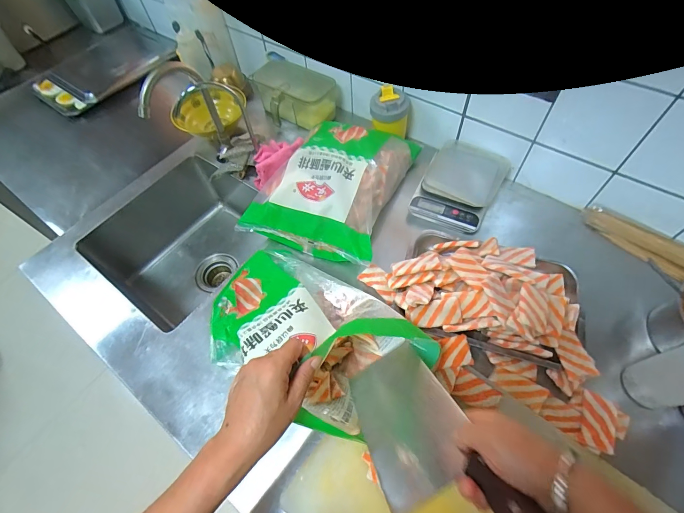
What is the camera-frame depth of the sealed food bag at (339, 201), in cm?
73.3
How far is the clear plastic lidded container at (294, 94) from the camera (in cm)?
89.7
